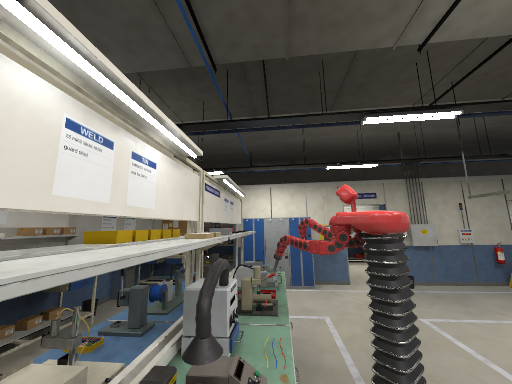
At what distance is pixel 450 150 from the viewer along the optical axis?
7790 millimetres

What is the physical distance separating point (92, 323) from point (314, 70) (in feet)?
17.50

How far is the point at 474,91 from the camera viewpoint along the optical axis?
11.962 ft

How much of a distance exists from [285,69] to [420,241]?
5463 millimetres

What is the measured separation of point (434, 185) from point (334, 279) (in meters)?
3.74

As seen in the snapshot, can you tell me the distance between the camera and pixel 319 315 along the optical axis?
3814mm

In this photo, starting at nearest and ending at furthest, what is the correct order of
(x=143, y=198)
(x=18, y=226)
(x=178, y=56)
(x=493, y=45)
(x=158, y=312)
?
(x=143, y=198) → (x=158, y=312) → (x=178, y=56) → (x=493, y=45) → (x=18, y=226)

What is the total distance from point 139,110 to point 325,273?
6053mm

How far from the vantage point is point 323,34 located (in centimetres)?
227.3

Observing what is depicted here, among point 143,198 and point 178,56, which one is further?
point 178,56

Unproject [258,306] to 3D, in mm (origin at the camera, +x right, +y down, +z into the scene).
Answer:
(21, 956, 1803)

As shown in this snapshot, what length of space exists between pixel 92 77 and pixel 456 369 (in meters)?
3.90

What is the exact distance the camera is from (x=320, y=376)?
7.452 ft

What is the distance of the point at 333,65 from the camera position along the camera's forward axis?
2991mm

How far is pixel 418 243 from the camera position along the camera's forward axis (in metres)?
5.55

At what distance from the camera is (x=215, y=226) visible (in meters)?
9.77

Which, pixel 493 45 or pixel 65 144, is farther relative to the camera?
pixel 493 45

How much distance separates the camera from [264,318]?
1.68 meters

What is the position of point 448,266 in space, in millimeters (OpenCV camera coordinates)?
(4936, 1910, 5540)

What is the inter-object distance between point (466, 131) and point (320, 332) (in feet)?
23.04

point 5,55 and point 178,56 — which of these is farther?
point 178,56

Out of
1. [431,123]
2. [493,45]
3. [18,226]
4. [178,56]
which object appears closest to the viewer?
[178,56]

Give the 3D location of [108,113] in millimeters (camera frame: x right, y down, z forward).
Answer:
(-631, -336, 925)
